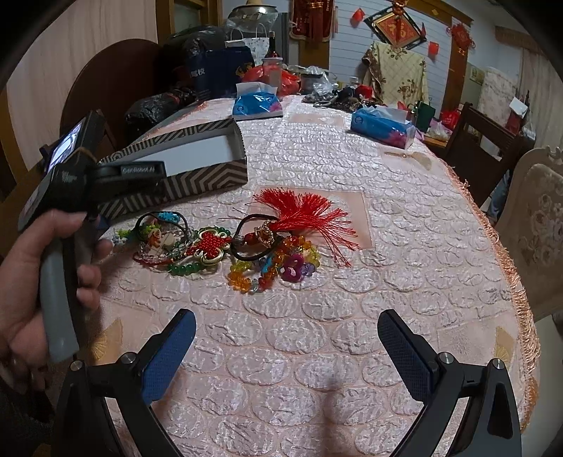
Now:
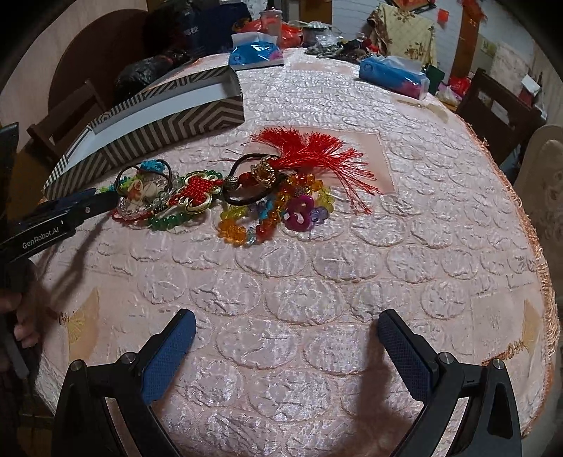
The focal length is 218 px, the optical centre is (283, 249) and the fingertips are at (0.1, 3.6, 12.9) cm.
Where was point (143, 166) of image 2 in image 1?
[161, 217]
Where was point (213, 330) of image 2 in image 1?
[224, 357]
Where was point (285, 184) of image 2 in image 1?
[282, 244]
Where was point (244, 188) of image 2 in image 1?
[249, 245]
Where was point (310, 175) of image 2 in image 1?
[302, 237]
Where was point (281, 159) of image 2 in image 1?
[279, 222]
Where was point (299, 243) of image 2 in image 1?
[292, 292]
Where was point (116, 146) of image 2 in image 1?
[133, 194]
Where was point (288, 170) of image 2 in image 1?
[284, 233]
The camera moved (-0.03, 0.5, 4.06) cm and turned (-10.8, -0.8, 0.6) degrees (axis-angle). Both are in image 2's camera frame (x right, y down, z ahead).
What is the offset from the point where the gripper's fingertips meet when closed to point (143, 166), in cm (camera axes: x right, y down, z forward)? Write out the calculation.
In image 1: (161, 217)
Lens distortion: too large to triangulate
Depth by eye ~ 16.3 cm
Right of the camera ~ -13.2 cm
Down from the camera ~ -7.8 cm
From the fingertips = (right, down, depth) - fingertips = (-13.2, -7.8, 16.3) - (0.1, 3.6, 12.9) = (-13.3, -11.4, 3.4) cm
Would the fingertips close on that exact spot? no
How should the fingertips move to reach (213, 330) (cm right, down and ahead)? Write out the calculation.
In image 1: (224, 357)
Lens distortion: too large to triangulate
Depth by eye ~ 11.0 cm
Right of the camera ~ -3.9 cm
Down from the camera ~ 4.5 cm
From the fingertips = (right, down, depth) - fingertips = (-3.9, 4.5, 11.0) - (0.1, 3.6, 12.9) = (-4.0, 0.9, -1.9) cm
Would the fingertips close on that exact spot? maybe
